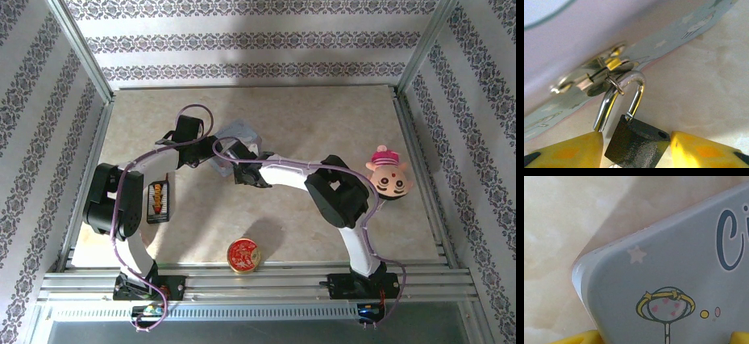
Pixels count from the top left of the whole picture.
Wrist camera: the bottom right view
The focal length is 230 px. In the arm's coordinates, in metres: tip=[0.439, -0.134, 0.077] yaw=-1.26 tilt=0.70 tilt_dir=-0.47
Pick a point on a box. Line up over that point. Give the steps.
Box: pixel (728, 262)
Spot straight below the gripper: (667, 342)
Offset right in the image: about 0.021 m
Offset up in the image: about 0.033 m
Image right, in the arm's axes = (cos(yaw), sin(yaw)) = (cos(-1.26), sin(-1.26)) = (0.306, -0.952)
Image up, in the arm's axes = (-sin(yaw), cos(yaw)) = (0.952, 0.306)
Move = offset right * image right + offset up * image up = 0.021 * (0.306, -0.952) + 0.033 * (0.952, 0.306) = (0.038, -0.010) m
Target = tip + move = (0.439, -0.134) + (0.038, -0.010) = (0.477, -0.144) m
Distance to move = sqrt(0.038^2 + (-0.010)^2) = 0.039 m
Lined up before the move (within 0.02 m)? 0.039 >= 0.02, so no
